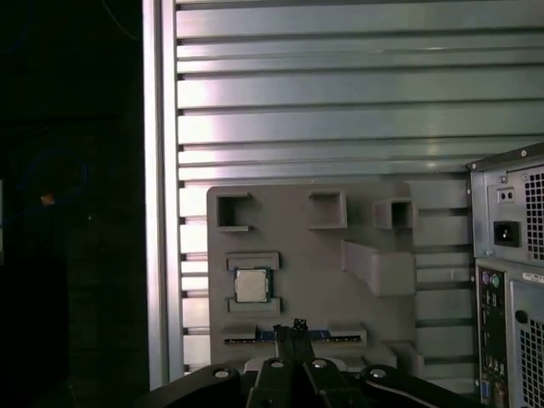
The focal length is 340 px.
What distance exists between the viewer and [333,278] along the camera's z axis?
0.357m

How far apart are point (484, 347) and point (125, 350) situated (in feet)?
3.952

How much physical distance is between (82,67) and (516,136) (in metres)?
1.388

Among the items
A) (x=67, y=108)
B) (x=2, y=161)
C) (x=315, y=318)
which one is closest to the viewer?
(x=315, y=318)

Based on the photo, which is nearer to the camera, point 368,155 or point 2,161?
point 368,155

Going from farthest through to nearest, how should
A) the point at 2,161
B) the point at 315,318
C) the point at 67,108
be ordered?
the point at 67,108 → the point at 2,161 → the point at 315,318

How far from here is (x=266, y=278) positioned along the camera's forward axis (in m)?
0.345

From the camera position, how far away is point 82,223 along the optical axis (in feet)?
4.011

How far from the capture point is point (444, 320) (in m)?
0.363

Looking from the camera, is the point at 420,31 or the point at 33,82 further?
the point at 33,82

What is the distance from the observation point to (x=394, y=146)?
0.368 meters

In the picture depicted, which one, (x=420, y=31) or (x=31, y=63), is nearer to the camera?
(x=420, y=31)

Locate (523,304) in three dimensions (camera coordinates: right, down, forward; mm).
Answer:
(215, 83, 285)

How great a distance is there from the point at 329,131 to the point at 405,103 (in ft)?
0.299

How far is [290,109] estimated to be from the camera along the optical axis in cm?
37.1

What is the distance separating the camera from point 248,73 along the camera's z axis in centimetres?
37.3

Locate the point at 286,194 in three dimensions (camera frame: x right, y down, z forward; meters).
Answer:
(0.016, -0.015, 0.360)

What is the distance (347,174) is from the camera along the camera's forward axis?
0.367 meters

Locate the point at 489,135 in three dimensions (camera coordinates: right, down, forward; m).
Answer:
(0.240, -0.080, 0.367)

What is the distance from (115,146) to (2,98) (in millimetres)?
466

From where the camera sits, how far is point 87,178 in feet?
4.032

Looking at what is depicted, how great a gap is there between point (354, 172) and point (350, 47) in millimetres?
141

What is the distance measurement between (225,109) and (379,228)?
0.694ft
